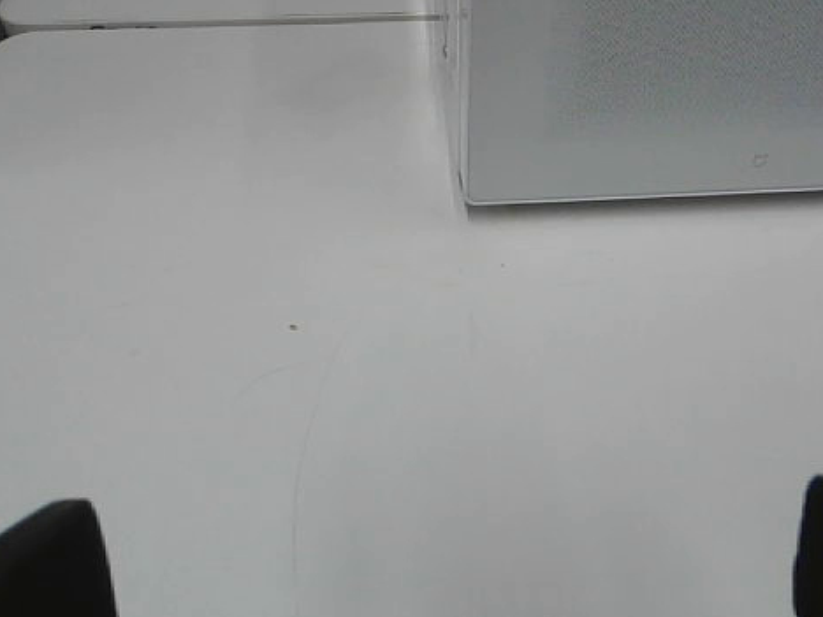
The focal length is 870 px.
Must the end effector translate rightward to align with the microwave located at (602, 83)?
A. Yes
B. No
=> A
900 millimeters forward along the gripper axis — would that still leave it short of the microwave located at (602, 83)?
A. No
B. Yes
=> A
